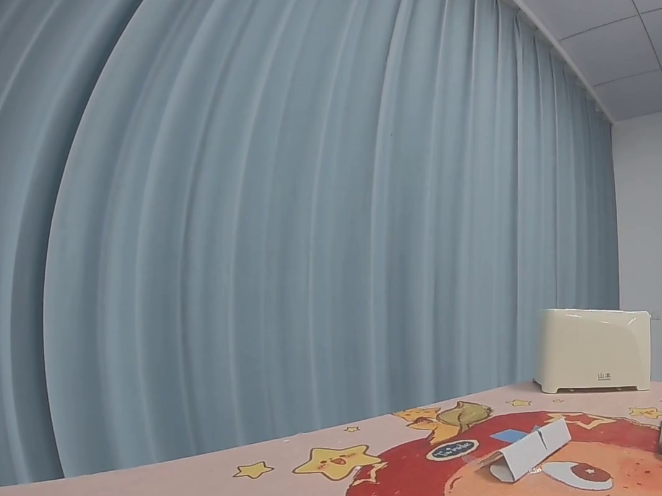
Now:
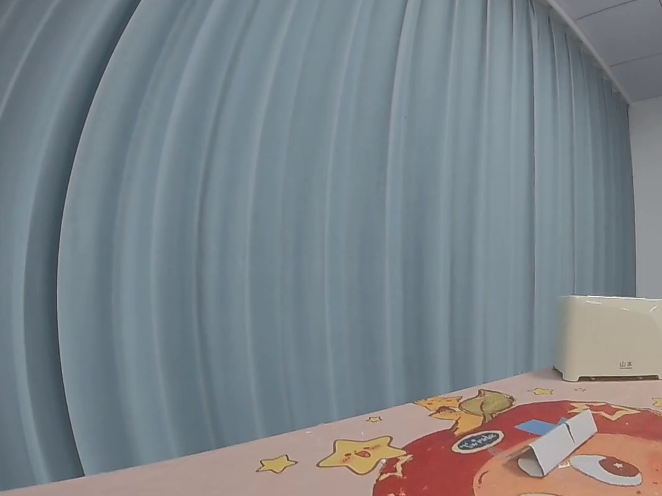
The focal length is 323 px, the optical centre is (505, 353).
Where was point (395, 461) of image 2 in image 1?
[370, 468]
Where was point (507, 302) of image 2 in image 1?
[490, 316]
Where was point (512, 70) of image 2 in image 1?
[497, 88]
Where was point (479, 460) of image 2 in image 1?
[452, 467]
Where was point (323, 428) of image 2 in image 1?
[301, 437]
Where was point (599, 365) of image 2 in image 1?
[578, 377]
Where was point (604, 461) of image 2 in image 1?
[576, 467]
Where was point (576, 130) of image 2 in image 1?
[559, 148]
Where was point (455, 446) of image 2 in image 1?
[430, 454]
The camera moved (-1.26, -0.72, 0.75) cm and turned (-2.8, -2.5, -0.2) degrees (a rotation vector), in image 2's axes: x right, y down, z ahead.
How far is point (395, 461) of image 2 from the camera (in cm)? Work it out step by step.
Match in image 1: (370, 468)
Lens distortion: too large to triangulate
Depth ~ 27.5 cm
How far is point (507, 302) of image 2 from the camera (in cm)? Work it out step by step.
Match in image 1: (490, 316)
Lens distortion: small
Corrected for the turn = (490, 316) rotated by (2.8, 2.5, 0.2) degrees = (504, 300)
Disparity in x = 504 - 507 = -3 px, too small to triangulate
Depth ~ 136.7 cm
